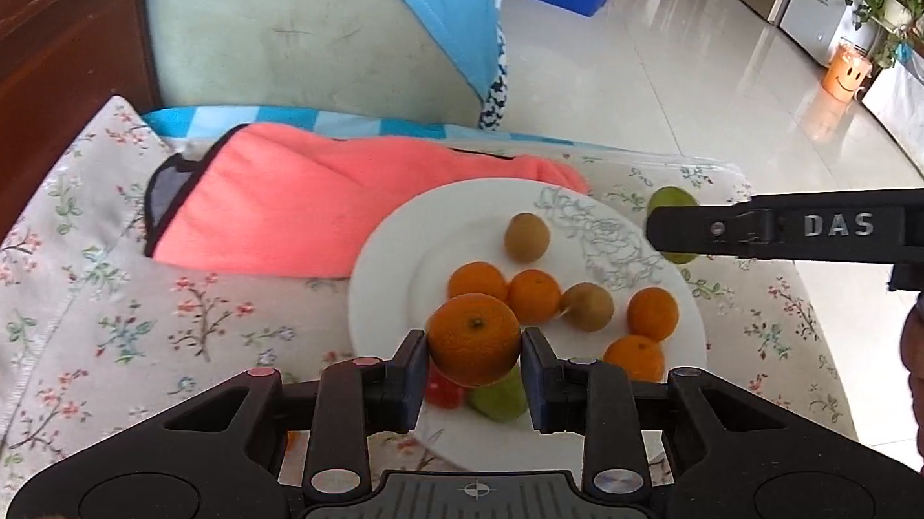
(1) What gripper opening do I need for the brown fruit near [587, 307]?
Solution: ~3.0 centimetres
(2) For the small orange near [472, 336] and the brown fruit near [587, 307], whose distance to the camera is larger?
Solution: The brown fruit
